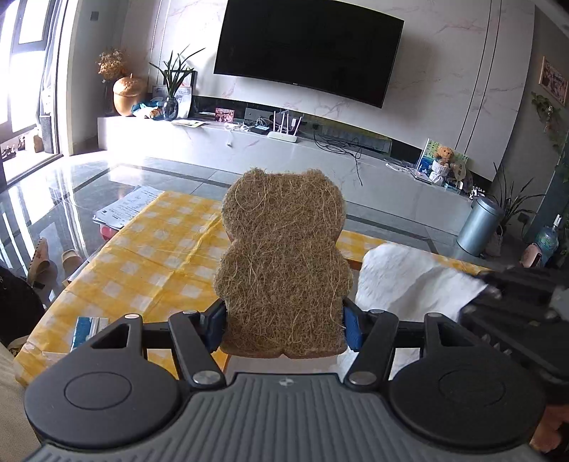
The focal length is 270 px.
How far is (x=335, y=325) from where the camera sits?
115 millimetres

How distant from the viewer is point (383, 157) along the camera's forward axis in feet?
5.82

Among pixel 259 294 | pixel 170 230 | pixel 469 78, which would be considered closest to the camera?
pixel 259 294

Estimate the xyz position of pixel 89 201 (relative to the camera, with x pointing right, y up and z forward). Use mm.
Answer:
(-1114, 203, 1199)

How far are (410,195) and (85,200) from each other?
205.5 centimetres

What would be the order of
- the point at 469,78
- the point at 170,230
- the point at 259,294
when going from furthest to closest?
the point at 469,78 > the point at 170,230 > the point at 259,294

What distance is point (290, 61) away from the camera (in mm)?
1435

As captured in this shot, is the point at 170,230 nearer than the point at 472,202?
Yes

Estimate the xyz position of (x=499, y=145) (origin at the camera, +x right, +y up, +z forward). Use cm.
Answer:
(170.7, 73.4, 150.8)

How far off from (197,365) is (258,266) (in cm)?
6.5

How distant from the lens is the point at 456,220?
5.514 ft

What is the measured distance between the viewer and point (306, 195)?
0.452ft

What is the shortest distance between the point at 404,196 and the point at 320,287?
176.3 centimetres

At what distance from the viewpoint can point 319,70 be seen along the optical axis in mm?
1440

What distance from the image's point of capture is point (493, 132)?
1.47 metres

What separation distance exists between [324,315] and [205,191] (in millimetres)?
1491

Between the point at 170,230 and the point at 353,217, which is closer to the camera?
the point at 170,230

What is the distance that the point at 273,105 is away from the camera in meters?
1.72

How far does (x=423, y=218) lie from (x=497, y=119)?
1.06m

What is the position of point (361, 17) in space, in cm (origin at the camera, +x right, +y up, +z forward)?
(47.3, 137.8, 118.4)

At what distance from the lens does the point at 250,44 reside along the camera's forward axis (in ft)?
4.57

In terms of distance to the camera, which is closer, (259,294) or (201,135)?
(259,294)

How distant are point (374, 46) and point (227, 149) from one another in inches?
47.07
